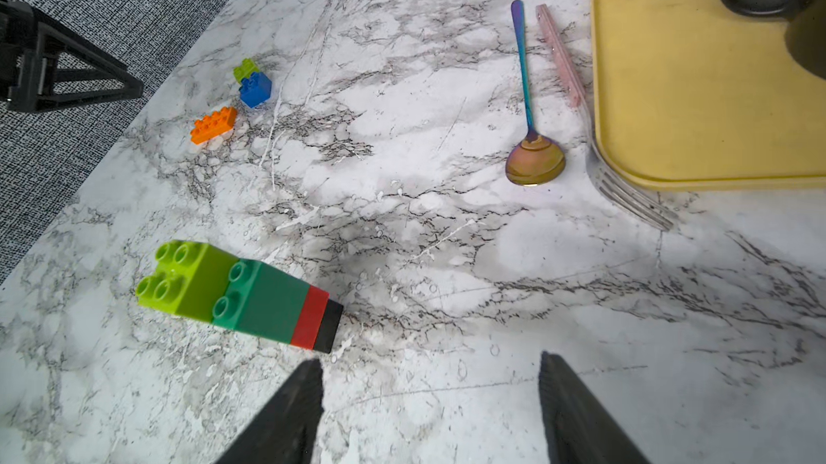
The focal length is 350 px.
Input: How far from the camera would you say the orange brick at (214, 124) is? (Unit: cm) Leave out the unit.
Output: 46
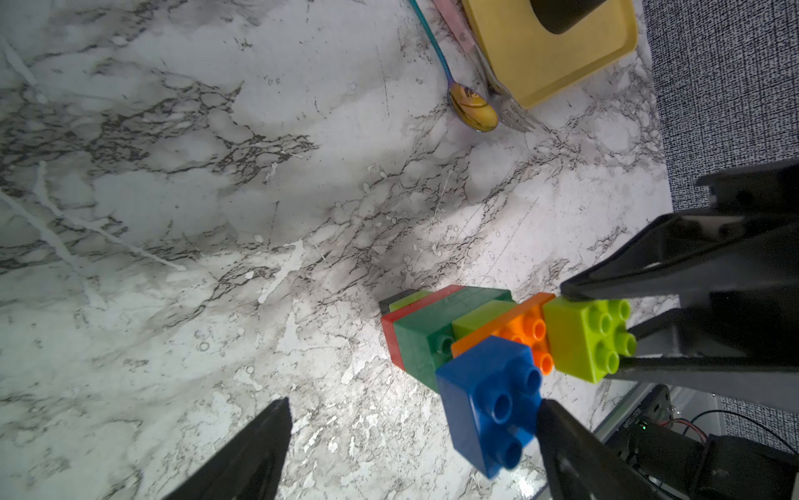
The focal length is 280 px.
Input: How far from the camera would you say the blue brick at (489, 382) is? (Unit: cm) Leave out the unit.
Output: 8
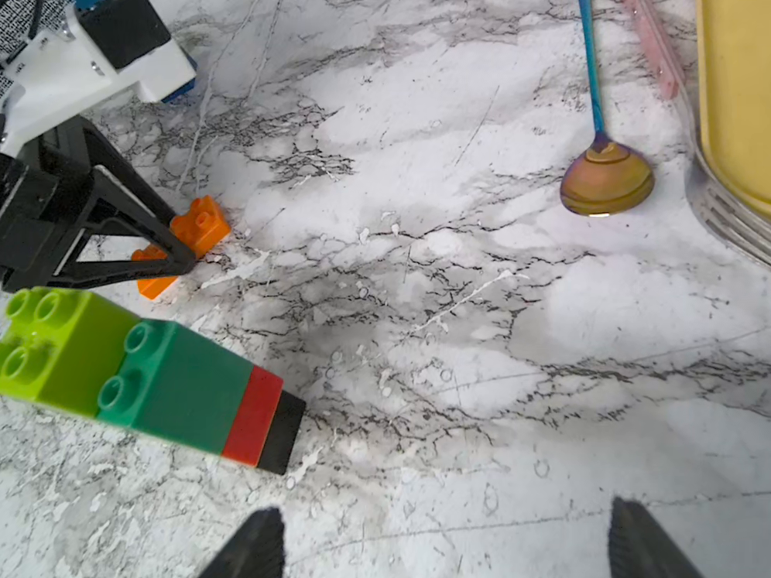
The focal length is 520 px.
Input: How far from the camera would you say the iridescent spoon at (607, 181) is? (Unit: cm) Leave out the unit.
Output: 23
